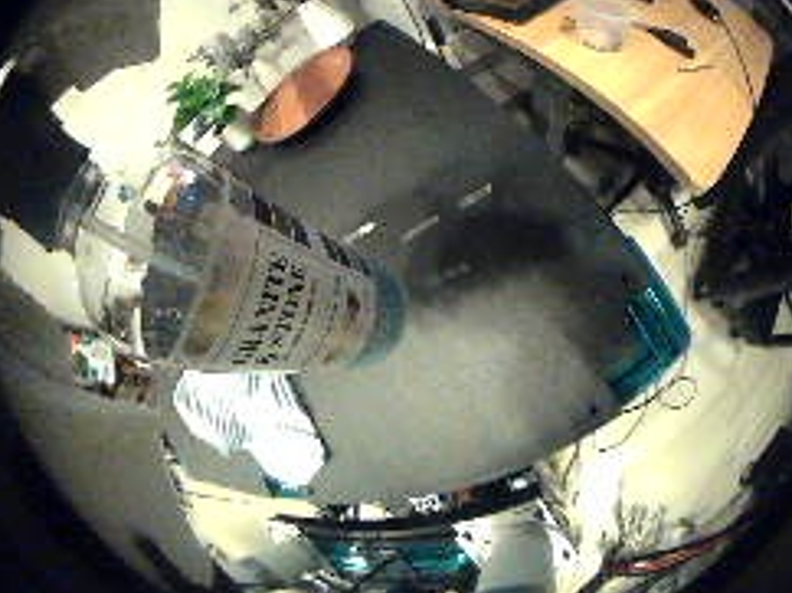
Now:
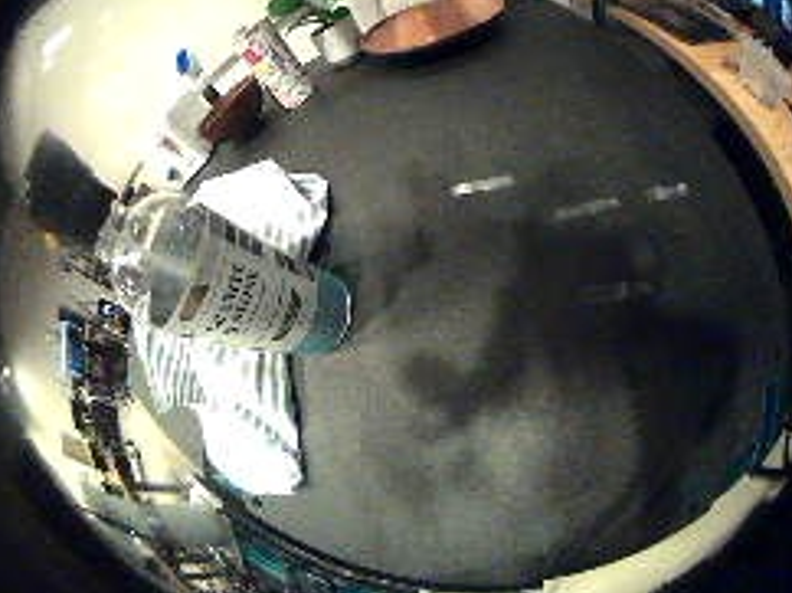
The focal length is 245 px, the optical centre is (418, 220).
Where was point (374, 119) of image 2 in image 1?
[285, 199]
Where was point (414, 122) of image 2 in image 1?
[311, 196]
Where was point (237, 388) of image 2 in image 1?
[273, 410]
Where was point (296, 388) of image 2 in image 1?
[300, 394]
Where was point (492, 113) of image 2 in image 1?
[357, 173]
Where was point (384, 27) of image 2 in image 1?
[269, 106]
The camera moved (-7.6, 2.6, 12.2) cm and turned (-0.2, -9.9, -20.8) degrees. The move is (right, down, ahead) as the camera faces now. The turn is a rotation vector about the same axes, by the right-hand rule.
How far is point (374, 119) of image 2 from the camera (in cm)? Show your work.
Match in image 1: (285, 199)
Lens distortion: too large to triangulate
Depth by eye ≈ 30.6 cm
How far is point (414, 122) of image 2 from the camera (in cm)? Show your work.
Match in image 1: (311, 196)
Lens distortion: small
With the camera's turn undone = (311, 196) rotated by (0.2, 9.9, 20.8) degrees = (372, 169)
Shift in y = 169 - 122 = 47 px
Pixels from centre = 169 - 220 = -51 px
Depth = (focal length · move down - pixels from centre · move ahead) / shift = (245 · 2.6 - (-51) · 12.2) / 47 = (637 - (-622.2)) / 47 = 1259.2 / 47 = 26.8 cm
